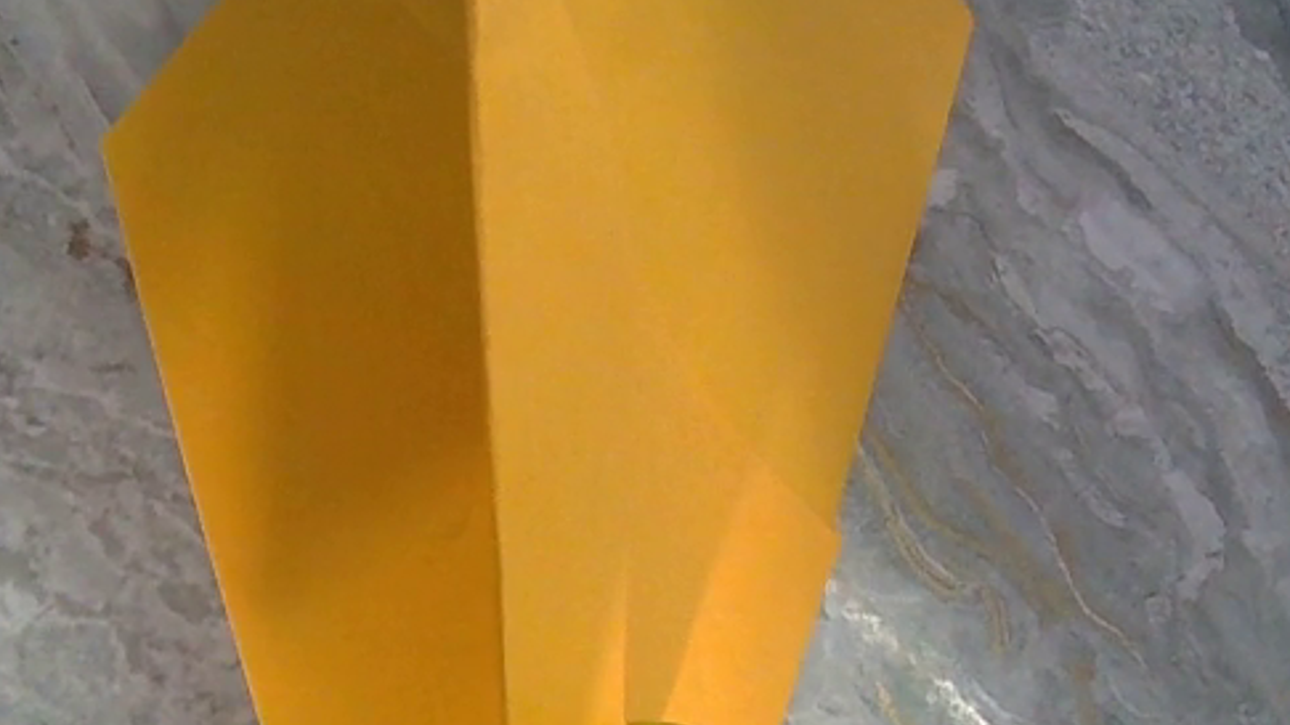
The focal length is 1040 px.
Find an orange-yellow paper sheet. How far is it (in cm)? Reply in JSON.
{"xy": [426, 150], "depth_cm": 11.3}
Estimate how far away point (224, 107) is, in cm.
11.8
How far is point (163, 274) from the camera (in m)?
0.115
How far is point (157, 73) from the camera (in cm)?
12.8
